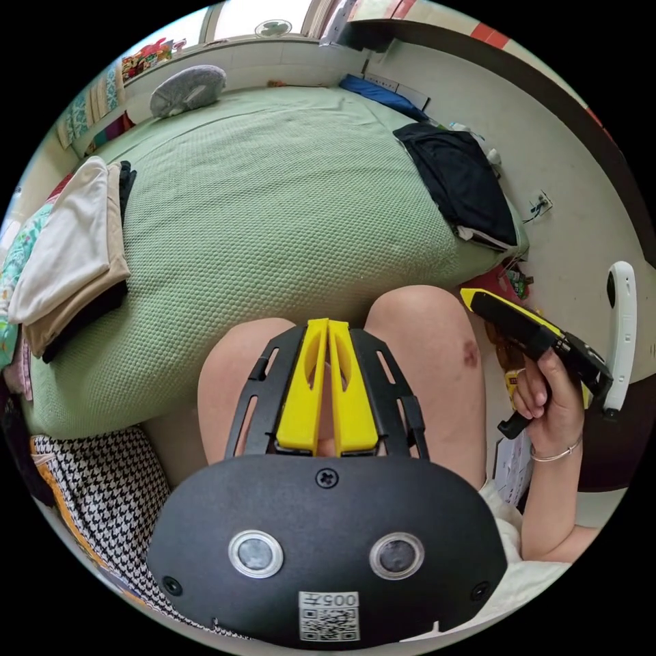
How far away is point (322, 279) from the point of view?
0.266 m

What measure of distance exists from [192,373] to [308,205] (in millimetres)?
318

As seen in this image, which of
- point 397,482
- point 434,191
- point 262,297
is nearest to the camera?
point 397,482

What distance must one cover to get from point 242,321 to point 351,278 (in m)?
0.167

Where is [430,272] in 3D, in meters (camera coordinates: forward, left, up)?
(0.345, -0.199, 0.117)

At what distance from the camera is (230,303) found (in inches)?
9.06

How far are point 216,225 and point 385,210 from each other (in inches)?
11.43

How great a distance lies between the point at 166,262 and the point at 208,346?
15.0cm

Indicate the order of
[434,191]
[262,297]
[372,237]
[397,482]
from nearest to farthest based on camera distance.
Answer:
1. [397,482]
2. [262,297]
3. [372,237]
4. [434,191]

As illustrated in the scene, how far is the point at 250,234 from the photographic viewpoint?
0.246 meters

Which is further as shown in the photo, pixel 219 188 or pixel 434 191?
pixel 434 191

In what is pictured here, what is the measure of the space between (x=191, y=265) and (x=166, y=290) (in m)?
0.052

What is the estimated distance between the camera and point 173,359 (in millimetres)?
211

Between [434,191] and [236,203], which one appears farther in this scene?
[434,191]

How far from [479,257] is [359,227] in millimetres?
375

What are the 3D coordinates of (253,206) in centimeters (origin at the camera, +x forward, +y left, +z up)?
(25.8, 12.8, 20.2)

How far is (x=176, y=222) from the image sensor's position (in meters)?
0.227

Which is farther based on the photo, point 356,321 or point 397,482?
point 356,321

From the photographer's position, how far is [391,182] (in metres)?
0.331

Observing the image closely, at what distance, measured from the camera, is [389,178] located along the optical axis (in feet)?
1.100

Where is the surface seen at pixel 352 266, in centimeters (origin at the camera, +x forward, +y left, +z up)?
(27.8, -3.1, 9.7)

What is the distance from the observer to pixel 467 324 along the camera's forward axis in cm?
24.2

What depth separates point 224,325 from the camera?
0.232m
